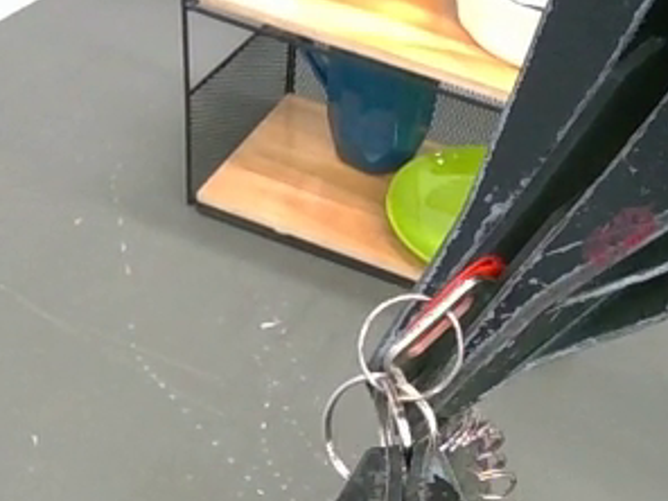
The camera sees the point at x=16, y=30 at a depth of 821 mm.
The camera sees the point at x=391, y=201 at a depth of 634 mm.
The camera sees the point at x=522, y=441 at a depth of 528 mm.
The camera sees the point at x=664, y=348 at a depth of 595 mm.
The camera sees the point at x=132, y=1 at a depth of 876 mm.
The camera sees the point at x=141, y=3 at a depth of 874 mm.
